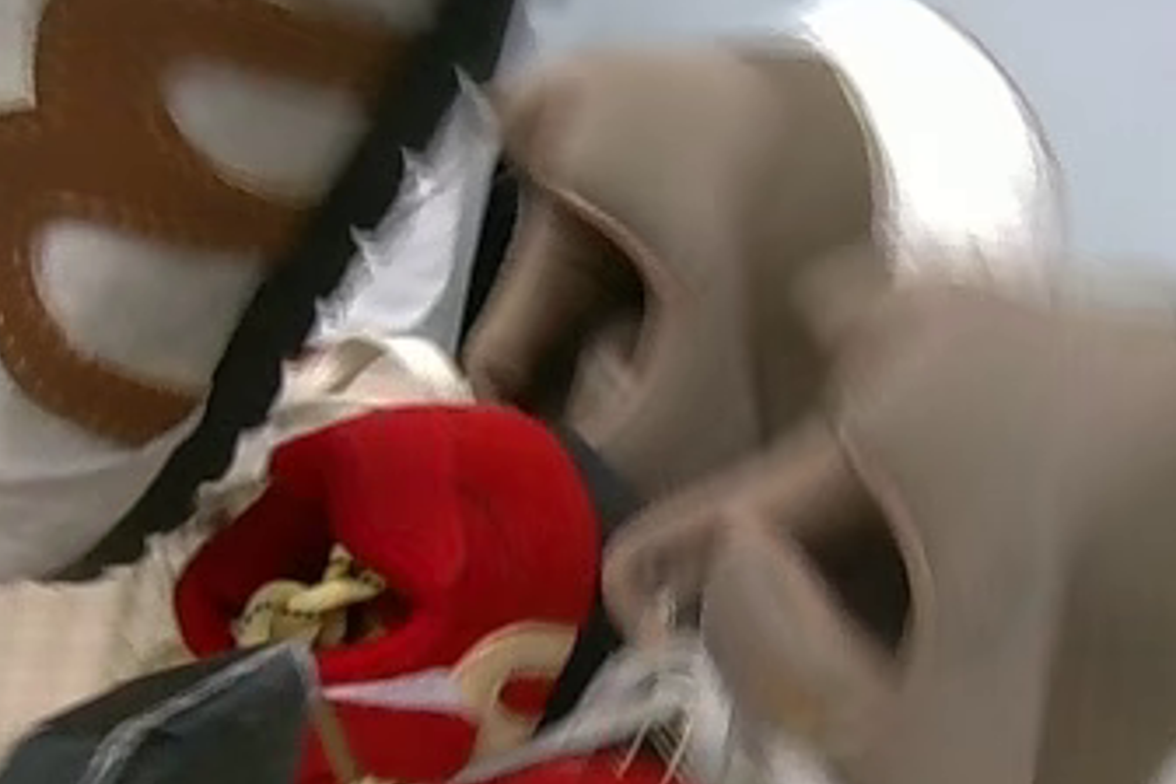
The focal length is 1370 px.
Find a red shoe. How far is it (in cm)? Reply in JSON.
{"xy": [453, 509], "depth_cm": 24.6}
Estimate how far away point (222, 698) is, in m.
0.09
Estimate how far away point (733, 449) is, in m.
0.28
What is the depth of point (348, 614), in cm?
25.2
